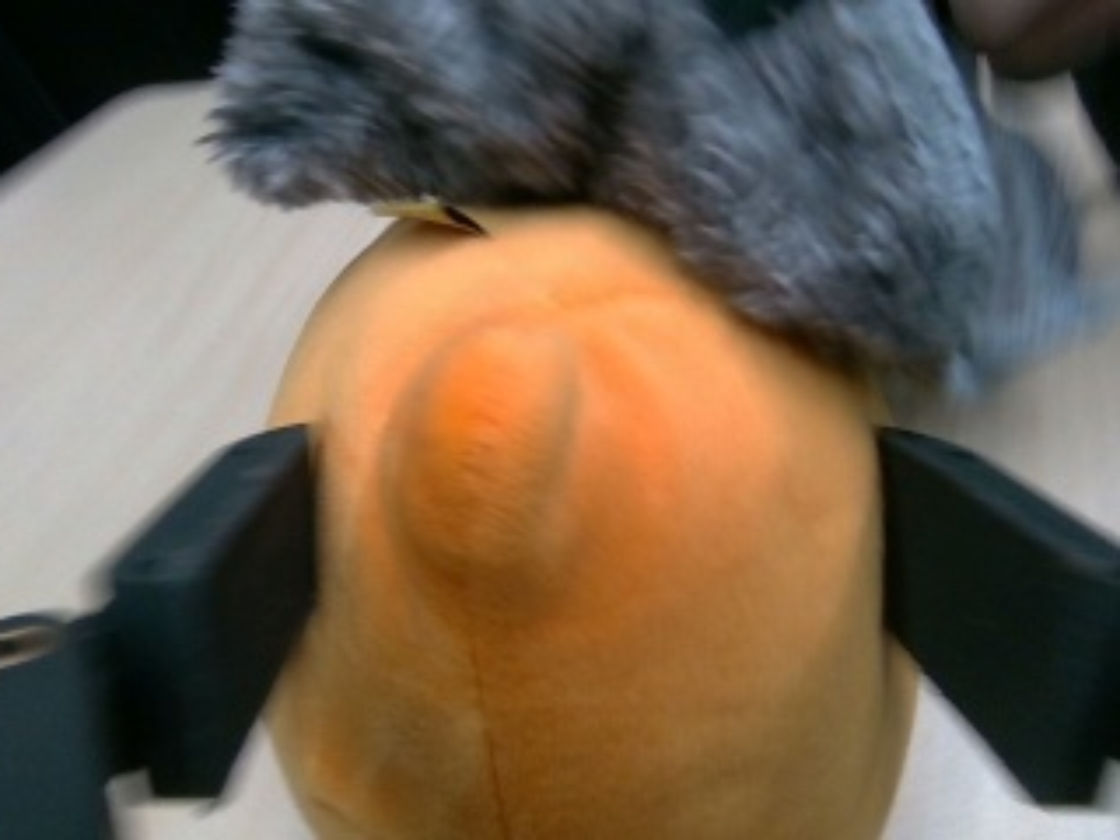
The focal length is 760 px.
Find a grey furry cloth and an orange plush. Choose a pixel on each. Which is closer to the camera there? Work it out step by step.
Grey furry cloth: at (792, 141), depth ~ 9.5 cm
Orange plush: at (600, 663), depth ~ 7.4 cm
Depths: 7.4 < 9.5
Answer: orange plush
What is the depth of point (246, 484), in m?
0.075
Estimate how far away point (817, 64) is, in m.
0.093
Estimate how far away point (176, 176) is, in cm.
43.9
